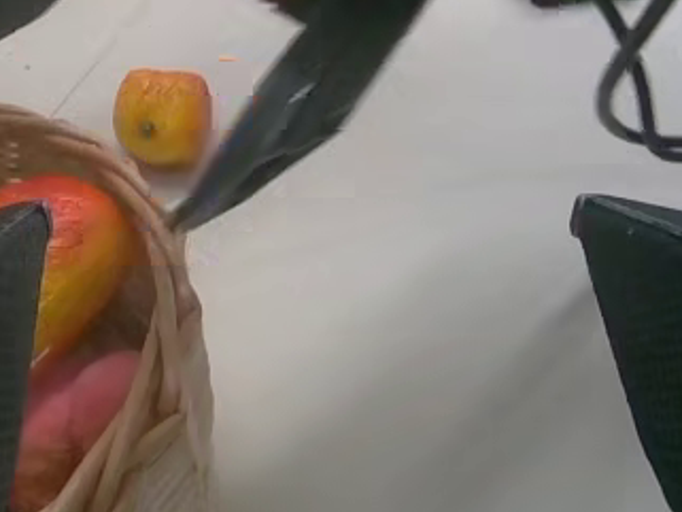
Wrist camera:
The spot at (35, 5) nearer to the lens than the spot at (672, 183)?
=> Yes.
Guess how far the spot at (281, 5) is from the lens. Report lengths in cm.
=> 18.3
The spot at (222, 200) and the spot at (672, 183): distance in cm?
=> 29.7
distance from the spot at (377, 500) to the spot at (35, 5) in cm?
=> 20.0
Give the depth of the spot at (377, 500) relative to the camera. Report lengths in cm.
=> 29.6
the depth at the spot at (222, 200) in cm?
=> 15.7
